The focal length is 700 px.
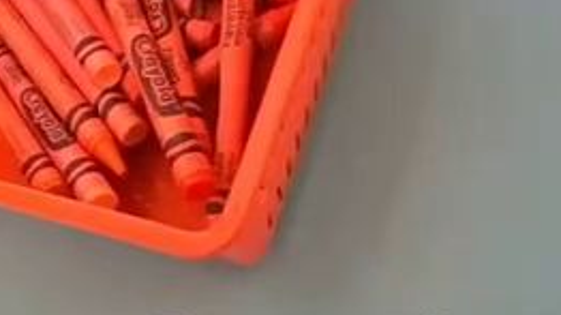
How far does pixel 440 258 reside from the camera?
16.1 cm

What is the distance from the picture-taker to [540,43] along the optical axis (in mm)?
178

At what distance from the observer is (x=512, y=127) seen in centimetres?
17.1

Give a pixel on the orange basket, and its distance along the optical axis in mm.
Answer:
(307, 48), 137 mm

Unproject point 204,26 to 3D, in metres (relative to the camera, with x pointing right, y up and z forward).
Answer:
(-0.021, 0.035, 0.192)

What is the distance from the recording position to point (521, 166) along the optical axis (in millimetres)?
166

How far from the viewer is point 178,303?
0.171 m

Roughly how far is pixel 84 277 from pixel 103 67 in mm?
55

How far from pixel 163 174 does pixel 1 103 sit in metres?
0.053

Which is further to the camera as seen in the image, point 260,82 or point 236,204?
point 260,82

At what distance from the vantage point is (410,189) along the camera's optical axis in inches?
6.69

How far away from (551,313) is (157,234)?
8.8cm

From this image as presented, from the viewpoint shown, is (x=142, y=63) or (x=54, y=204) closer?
(x=54, y=204)

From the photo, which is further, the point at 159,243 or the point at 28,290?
the point at 28,290

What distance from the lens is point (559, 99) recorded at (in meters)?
0.171

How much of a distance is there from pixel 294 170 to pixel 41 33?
0.274 ft

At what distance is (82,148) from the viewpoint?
0.581 ft

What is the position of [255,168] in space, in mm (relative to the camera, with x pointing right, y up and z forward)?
(-4, -2, 122)
